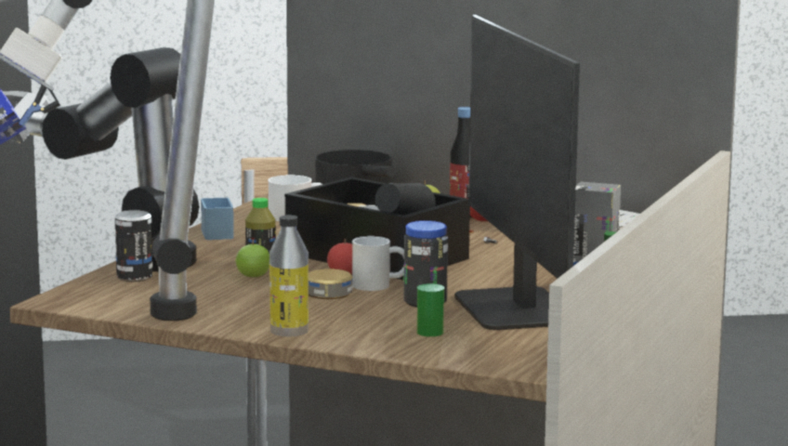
- I'd like the distance from the camera to the bin at pixel [216, 218]. Use a full sentence.
- Along the camera's viewing axis, the bin at pixel [216, 218] is 3.56 m out.
- I'd like the distance from the camera to pixel [462, 239]. Use a full sentence.
- Along the camera's viewing axis, pixel [462, 239] is 3.41 m out.
- I'd like the distance from the camera to the mug at pixel [373, 263]. Use a full sentence.
- Along the camera's viewing axis, the mug at pixel [373, 263] is 3.21 m out.
- I'd like the distance from the camera to pixel [128, 332]. Use a full sentence.
- Along the camera's viewing axis, pixel [128, 332] is 3.01 m out.
- I'd like the distance from the camera to the monitor at pixel [522, 167]. Use a full sentence.
- Along the camera's viewing axis, the monitor at pixel [522, 167] is 3.00 m out.
- I'd like the distance from the camera to the cup at pixel [404, 198]. Use a full sentence.
- Along the camera's viewing axis, the cup at pixel [404, 198] is 3.35 m out.
- What's the as-the-crow-flies distance from the cup at pixel [404, 198] to the bin at pixel [216, 218]? Use a full sentence.
- The straight-line distance between the cup at pixel [404, 198] and the bin at pixel [216, 218] is 0.43 m.
